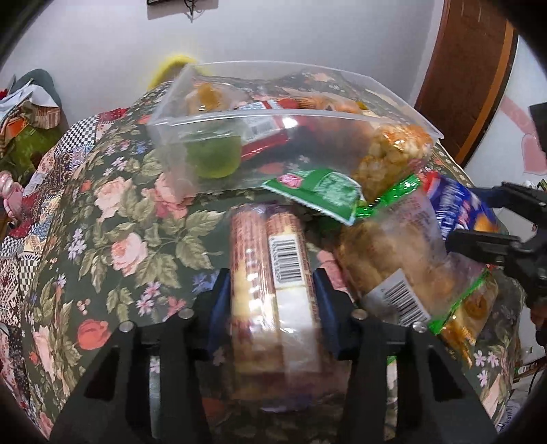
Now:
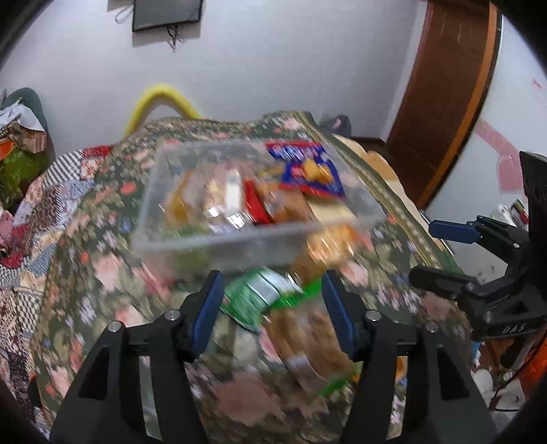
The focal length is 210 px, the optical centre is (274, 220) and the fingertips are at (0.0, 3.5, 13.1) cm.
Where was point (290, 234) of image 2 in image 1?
[351, 122]
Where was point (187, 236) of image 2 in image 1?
[218, 112]
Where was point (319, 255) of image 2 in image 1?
[397, 144]
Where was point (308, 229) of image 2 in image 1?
[373, 119]
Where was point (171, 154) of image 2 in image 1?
[198, 67]
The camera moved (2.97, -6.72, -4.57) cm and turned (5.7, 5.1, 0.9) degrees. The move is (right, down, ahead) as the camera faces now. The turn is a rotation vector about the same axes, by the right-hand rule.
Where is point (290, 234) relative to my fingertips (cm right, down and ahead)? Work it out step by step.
In image 1: (351, 122)
Lens distortion: too large to triangulate
Depth by eye ≈ 18.3 cm
Right of the camera = (x - centre x) · depth / focal length = (290 - 274) · 18.3 / 210 = 1.4 cm
Down from the camera = (y - centre y) · depth / focal length = (234 - 220) · 18.3 / 210 = 1.2 cm
From the fingertips = (right, down, depth) - fingertips = (1.4, 1.2, 18.3) - (0.0, 3.5, 13.1) = (1.4, -2.3, 5.2) cm
Would the fingertips close on that exact spot? no
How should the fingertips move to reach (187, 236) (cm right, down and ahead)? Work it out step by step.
In image 1: (218, 112)
Lens distortion: too large to triangulate
Depth by eye ≈ 18.2 cm
Right of the camera ≈ -8.0 cm
Down from the camera ≈ 1.5 cm
From the fingertips = (right, down, depth) - fingertips = (-8.0, 1.5, 18.2) - (0.0, 3.5, 13.1) = (-8.0, -2.0, 5.1) cm
Would the fingertips close on that exact spot? no
